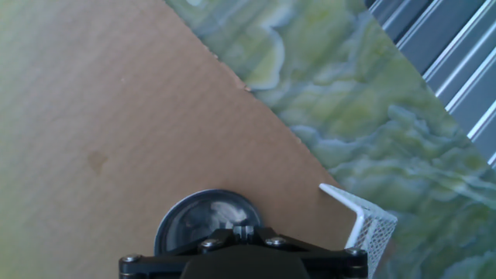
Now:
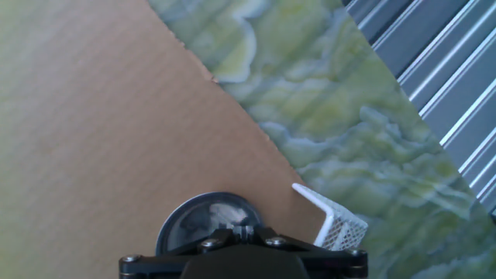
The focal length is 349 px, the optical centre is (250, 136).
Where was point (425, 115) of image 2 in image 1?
[452, 109]
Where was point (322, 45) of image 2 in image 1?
[347, 48]
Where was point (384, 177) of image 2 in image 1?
[414, 173]
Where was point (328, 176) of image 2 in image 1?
[359, 174]
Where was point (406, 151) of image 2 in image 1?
[435, 146]
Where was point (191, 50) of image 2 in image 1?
[224, 62]
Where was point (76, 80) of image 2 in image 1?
[121, 96]
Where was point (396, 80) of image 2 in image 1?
[422, 77]
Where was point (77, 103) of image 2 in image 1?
[122, 118]
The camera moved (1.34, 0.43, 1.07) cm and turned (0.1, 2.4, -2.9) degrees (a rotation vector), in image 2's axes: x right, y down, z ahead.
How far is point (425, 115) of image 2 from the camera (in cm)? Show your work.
Match in image 1: (452, 109)
Lens distortion: small
With the camera's turn undone = (452, 109) rotated by (-0.1, -2.4, 2.9) degrees = (434, 120)
Parallax in x = 434 - 425 = 9 px, too small to triangulate
Depth ≈ 30.3 cm
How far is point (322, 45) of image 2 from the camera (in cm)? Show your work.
Match in image 1: (347, 48)
Lens distortion: small
With the camera's turn undone = (347, 48) rotated by (-0.1, -2.4, 2.9) degrees = (336, 54)
Parallax in x = 336 - 322 = 14 px
Pixels from centre = 336 - 250 = 86 px
Depth = (focal length · move right - pixels from centre · move ahead) / parallax = (349 · 1.34 - 86 · 1.07) / 14 = (467.66 - 92.02) / 14 = 375.64 / 14 = 26.8 cm
